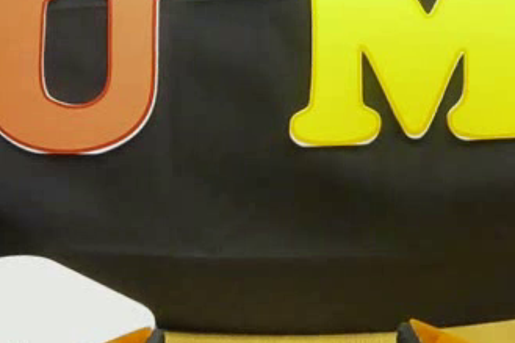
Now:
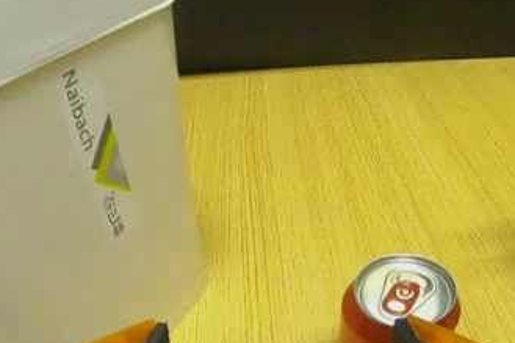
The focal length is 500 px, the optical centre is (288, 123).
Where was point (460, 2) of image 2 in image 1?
[472, 279]
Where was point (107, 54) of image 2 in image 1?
out of view
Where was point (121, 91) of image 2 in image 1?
out of view
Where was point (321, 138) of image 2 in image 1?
out of view
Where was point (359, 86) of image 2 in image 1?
out of view
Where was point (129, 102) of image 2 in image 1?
out of view
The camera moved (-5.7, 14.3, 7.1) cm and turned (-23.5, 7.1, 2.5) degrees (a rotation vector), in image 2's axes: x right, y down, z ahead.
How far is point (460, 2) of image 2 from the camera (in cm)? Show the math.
Match in image 1: (472, 279)
Lens distortion: too large to triangulate
Depth ≈ 63.0 cm
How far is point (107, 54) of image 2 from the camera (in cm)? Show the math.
Match in image 1: out of view, so can't triangulate
Depth ≈ 20.2 cm
